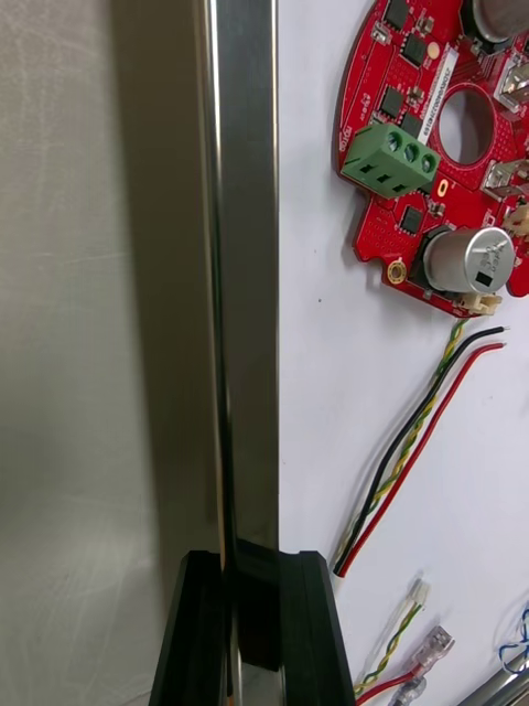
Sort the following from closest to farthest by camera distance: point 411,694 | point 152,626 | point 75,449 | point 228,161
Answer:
point 228,161 < point 75,449 < point 152,626 < point 411,694

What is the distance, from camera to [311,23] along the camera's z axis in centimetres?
9.8

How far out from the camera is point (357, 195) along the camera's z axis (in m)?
0.115

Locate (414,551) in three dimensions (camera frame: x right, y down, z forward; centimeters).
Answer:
(6.0, 7.5, 16.2)

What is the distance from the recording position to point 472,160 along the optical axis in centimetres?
12.9

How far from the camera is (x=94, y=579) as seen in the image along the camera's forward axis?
0.103m

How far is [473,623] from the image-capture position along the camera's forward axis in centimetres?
20.0

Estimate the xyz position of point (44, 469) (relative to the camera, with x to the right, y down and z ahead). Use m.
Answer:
(-0.045, 0.025, 0.092)

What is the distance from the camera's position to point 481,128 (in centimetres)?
12.7

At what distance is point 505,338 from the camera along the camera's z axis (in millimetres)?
159

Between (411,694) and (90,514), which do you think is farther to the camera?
(411,694)

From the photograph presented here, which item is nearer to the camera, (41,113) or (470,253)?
(41,113)

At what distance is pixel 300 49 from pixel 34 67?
5.8 cm

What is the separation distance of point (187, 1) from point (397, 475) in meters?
0.140

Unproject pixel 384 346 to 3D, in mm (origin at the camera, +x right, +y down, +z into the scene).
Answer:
(39, -2, 133)

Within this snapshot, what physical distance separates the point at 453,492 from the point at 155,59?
0.168 m

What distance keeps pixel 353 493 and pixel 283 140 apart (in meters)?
0.106

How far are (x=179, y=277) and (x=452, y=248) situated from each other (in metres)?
0.069

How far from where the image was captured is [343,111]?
102 mm

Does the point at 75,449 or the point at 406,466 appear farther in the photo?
the point at 406,466

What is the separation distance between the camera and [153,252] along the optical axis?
0.093 m

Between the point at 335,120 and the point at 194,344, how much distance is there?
65 mm

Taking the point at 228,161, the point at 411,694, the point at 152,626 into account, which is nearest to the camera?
the point at 228,161
